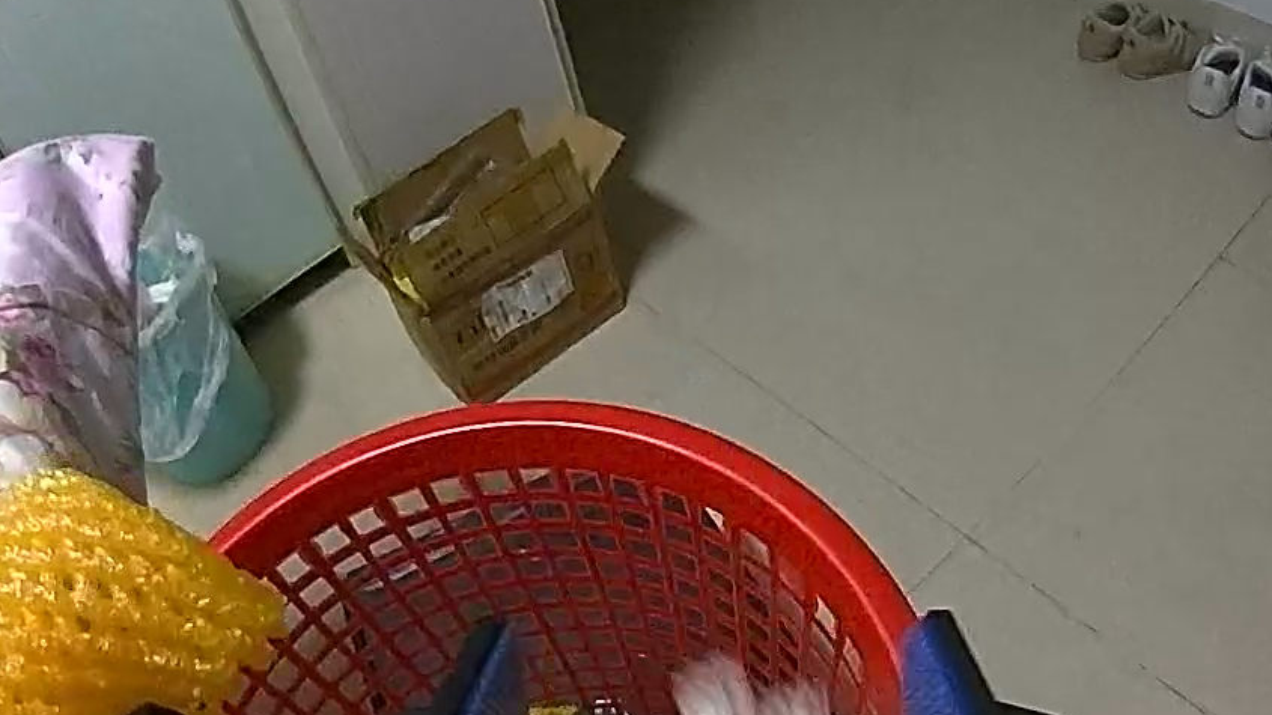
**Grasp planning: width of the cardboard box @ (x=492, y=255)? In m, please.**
Around 0.281 m, I'd say.

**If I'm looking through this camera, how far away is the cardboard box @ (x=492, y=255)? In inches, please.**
The depth is 41.7 in.

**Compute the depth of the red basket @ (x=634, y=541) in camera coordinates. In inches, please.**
Close to 9.7 in.

